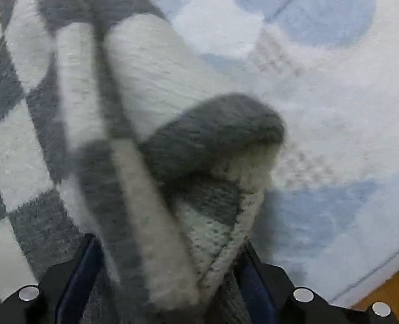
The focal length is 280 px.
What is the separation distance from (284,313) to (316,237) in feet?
0.178

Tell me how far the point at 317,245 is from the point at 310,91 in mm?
69

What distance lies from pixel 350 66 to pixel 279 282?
0.102 meters

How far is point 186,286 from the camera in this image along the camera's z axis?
3.32 inches

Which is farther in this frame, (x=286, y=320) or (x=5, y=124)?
(x=5, y=124)

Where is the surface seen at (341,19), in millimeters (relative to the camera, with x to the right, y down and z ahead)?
(76, -74, 118)

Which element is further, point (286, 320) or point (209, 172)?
point (209, 172)

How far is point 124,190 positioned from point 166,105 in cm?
3.3

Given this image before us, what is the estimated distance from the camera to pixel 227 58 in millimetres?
126

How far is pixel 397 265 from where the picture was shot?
3.98 inches

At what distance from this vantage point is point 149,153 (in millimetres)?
98

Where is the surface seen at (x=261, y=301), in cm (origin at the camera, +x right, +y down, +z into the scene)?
(2.0, 4.2, 7.6)

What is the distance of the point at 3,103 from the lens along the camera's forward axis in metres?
0.111

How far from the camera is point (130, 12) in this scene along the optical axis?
10.8 centimetres

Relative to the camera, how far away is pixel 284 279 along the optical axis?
0.270 ft

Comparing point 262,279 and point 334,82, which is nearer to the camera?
point 262,279

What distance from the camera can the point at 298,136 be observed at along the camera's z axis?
11.8 centimetres
